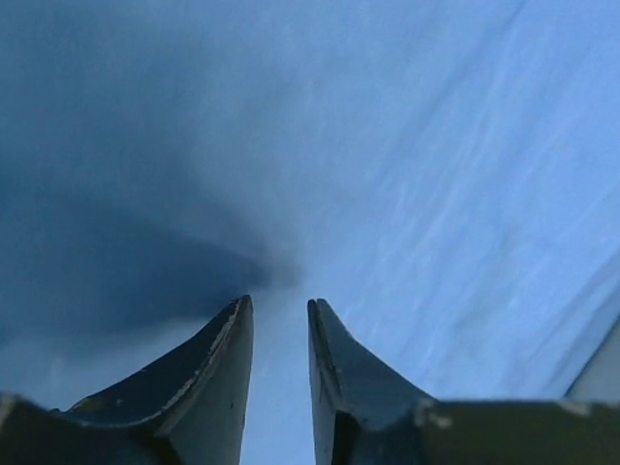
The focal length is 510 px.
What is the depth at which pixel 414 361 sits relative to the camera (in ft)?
0.709

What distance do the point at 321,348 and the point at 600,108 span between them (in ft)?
0.499

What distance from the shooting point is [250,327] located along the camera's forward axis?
5.30 inches

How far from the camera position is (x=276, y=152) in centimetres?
13.1

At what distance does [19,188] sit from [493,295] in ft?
0.606

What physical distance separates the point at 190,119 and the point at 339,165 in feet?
0.149

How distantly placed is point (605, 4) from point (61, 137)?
0.537 ft

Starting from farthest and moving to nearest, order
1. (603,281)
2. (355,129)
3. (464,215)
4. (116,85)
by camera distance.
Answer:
(603,281) → (464,215) → (355,129) → (116,85)

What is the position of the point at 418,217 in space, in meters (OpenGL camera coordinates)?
(0.036, 0.005, -0.170)

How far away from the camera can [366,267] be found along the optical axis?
0.560ft

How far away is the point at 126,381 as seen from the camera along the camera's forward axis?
0.083 meters

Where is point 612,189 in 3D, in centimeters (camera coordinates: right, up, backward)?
(13.2, 1.9, -22.3)

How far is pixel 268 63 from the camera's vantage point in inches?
4.62

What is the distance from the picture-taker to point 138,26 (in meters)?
0.100

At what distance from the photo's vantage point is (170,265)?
133mm

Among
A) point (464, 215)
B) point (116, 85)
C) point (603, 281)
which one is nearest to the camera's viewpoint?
point (116, 85)

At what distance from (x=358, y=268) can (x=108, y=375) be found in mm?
84

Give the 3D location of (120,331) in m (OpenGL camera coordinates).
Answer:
(-0.052, -0.027, -0.136)

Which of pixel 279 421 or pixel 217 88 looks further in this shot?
pixel 279 421

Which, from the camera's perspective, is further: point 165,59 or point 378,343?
point 378,343

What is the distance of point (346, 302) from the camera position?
0.175 meters

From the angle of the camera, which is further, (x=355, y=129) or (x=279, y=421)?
(x=279, y=421)

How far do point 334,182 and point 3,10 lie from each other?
0.285 feet
